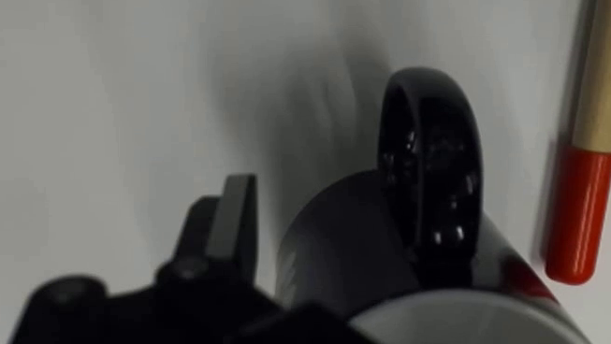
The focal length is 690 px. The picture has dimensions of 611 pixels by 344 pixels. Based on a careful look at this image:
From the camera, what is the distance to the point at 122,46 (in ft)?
0.830

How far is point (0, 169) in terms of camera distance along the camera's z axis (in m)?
0.266

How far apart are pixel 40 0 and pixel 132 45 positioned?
0.120 feet

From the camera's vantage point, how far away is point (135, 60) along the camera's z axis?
0.254m

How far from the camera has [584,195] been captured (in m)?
0.248

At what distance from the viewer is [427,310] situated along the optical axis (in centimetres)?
15.3

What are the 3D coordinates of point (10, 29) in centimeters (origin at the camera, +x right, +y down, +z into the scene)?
(-10.9, -5.3, 25.2)

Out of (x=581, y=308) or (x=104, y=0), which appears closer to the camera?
(x=104, y=0)

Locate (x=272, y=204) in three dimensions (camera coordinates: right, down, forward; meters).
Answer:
(-0.013, 0.012, 0.268)

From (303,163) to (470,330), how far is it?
0.123 metres

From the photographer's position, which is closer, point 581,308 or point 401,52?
point 401,52

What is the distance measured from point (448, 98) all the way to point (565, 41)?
0.340 feet

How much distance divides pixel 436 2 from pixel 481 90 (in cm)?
3.7

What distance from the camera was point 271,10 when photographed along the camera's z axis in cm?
24.9

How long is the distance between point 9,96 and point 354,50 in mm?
131

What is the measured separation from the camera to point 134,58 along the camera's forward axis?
0.834 feet

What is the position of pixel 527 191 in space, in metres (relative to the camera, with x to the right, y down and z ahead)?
(0.085, 0.007, 0.264)

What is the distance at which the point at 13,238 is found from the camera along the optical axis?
27.3cm

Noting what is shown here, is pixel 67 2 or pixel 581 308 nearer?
pixel 67 2

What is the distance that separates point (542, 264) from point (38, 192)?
19.7 centimetres

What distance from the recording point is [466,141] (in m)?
0.164
